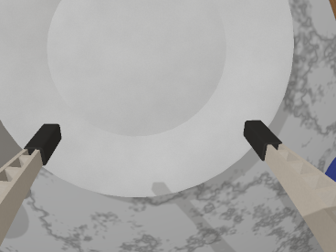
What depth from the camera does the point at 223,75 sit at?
18.8 cm

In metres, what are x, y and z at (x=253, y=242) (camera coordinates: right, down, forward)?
(0.099, 0.136, 0.279)

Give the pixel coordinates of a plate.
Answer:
(137, 40)

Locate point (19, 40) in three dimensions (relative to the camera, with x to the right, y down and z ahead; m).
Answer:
(-0.101, -0.057, 0.155)

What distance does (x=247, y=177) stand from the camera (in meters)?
0.236

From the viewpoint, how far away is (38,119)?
179 mm

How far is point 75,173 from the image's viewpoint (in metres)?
0.194

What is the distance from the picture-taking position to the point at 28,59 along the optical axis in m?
0.163

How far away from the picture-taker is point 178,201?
0.238 metres

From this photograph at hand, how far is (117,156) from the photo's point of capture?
20.0 centimetres

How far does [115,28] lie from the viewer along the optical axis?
166mm
